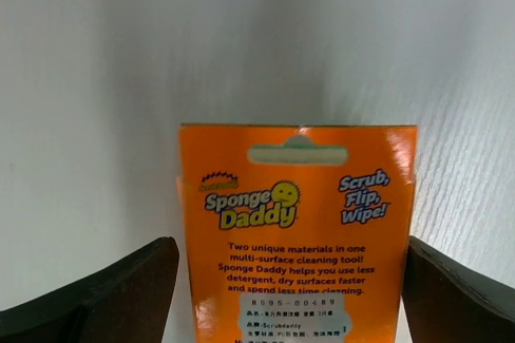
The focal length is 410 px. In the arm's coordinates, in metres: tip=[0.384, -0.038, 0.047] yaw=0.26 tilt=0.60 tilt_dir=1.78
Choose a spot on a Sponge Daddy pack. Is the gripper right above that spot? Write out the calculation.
Sponge Daddy pack: at (298, 294)
Where the gripper would land: (285, 247)
Offset right in the image: about 0.003 m
Offset up in the image: about -0.007 m
Image right, in the arm's axes = (cos(yaw), sin(yaw)) = (cos(0.26), sin(0.26)) = (0.966, 0.257)
Image up, in the arm's axes = (-sin(yaw), cos(yaw)) = (-0.257, 0.966)
Move = offset right * image right + offset up * image up = 0.003 * (0.966, 0.257) + (-0.007) * (-0.257, 0.966) = (0.005, -0.006) m
New position = tip + move = (0.384, -0.038) + (0.005, -0.006) = (0.389, -0.044) m
Distance to move = sqrt(0.005^2 + (-0.006)^2) = 0.008 m
Lined up (within 0.02 m)? 0.008 < 0.02, so yes
